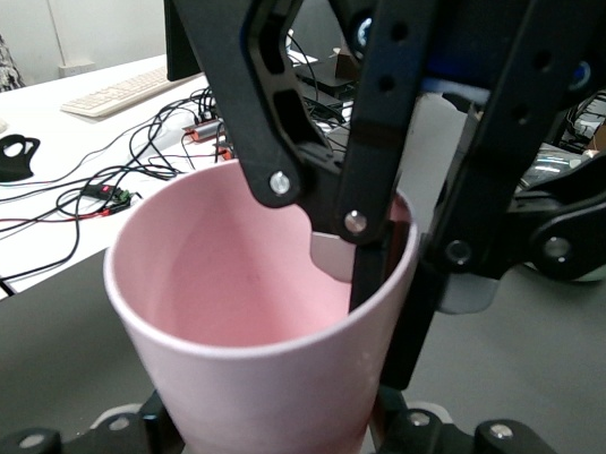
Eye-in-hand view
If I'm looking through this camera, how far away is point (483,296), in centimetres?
That's 10.6 centimetres.
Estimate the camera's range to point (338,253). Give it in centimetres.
10.3 centimetres, roughly.
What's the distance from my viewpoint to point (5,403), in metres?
0.504 metres or so.
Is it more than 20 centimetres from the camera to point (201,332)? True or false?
false
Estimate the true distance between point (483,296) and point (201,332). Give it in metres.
approx 0.083 metres
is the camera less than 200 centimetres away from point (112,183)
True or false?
true
